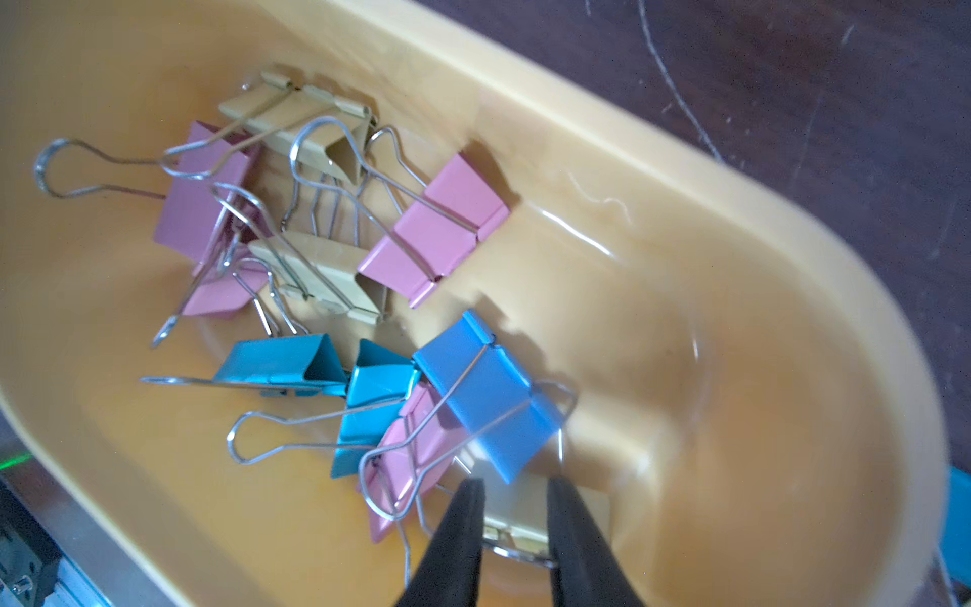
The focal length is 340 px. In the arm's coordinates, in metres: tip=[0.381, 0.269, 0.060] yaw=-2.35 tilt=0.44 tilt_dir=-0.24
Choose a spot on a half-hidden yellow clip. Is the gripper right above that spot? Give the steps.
Half-hidden yellow clip: pixel (517, 512)
Where the gripper would land: (519, 457)
Offset right in the picture ≈ 0.000 m
Offset up in the picture ≈ -0.017 m
Picture right, in the arm's axes = (cos(yaw), sin(yaw)) = (cos(-2.35), sin(-2.35)) = (-0.703, -0.711)
Picture up, in the arm's axes = (-sin(yaw), cos(yaw)) = (0.711, -0.703)
Move = offset right × picture right + offset up × picture up = 0.000 × (-0.703, -0.711) + (-0.017) × (0.711, -0.703) = (-0.012, 0.012) m
New position = tip + move = (0.381, 0.269) + (-0.012, 0.012) = (0.369, 0.281) m
Distance to move = √((-0.012)² + 0.012²) = 0.017 m
Lined up (within 0.02 m)? 0.017 < 0.02, so yes
